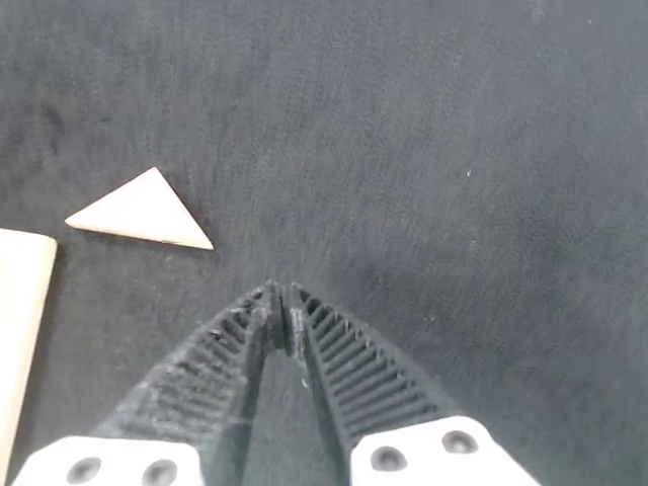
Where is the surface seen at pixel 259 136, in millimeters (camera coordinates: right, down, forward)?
(-23, -39, 180)

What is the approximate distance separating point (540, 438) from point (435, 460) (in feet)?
0.407

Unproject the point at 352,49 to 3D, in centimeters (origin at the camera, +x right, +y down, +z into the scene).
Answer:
(1.4, -7.8, 19.2)

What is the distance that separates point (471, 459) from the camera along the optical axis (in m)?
0.073

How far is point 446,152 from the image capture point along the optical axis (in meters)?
0.188

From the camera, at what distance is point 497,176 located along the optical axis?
18.9cm

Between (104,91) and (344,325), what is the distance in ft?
0.435

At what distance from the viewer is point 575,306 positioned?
18.3 cm

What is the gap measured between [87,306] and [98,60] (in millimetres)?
93

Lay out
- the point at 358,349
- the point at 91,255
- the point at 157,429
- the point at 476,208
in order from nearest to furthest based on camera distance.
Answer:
the point at 157,429
the point at 358,349
the point at 91,255
the point at 476,208

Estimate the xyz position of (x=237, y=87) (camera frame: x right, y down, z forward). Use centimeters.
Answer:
(-3.2, -5.9, 18.2)

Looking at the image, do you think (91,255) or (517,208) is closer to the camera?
(91,255)

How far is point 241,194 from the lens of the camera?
175 mm

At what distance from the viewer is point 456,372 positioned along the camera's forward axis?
0.564 feet

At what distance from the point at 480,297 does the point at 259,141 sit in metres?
0.105

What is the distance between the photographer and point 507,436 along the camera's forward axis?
17.0cm

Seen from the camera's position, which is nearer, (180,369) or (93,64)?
(180,369)

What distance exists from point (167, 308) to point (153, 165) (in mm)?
53

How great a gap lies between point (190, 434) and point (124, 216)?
10.3 cm

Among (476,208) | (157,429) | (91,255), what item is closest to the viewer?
(157,429)

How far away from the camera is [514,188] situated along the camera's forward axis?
0.189 meters

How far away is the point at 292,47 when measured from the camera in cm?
18.8

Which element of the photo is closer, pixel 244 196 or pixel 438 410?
pixel 438 410
